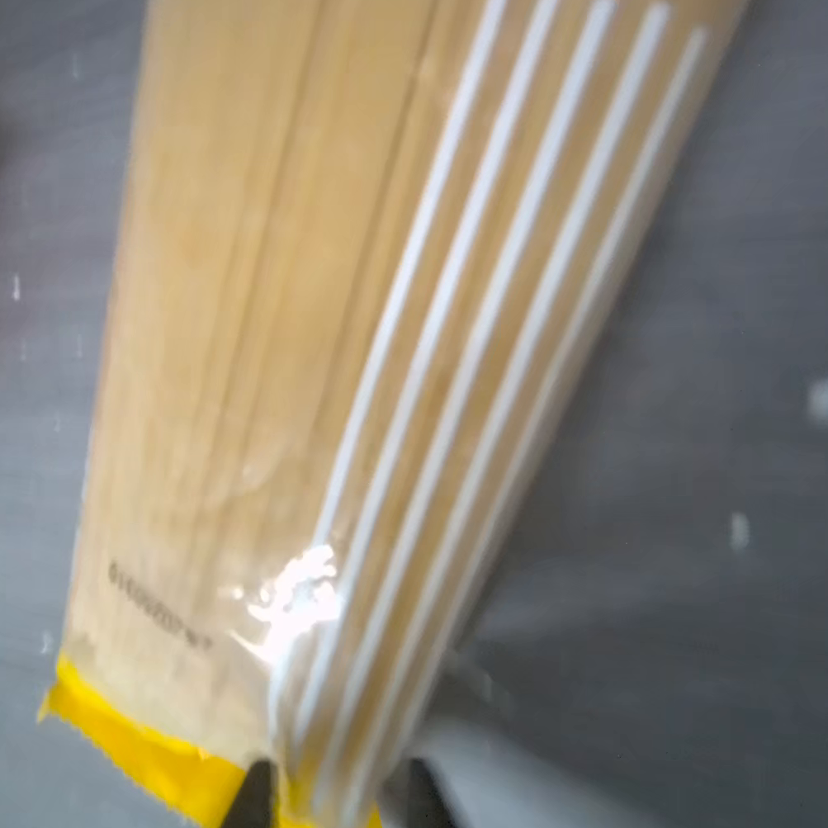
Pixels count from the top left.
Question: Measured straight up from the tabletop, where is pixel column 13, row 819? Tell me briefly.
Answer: Relative to the tabletop, the height of pixel column 13, row 819 is 0.0 cm.

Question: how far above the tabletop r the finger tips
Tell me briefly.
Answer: The tool tip's height over the tabletop is 2.4 cm.

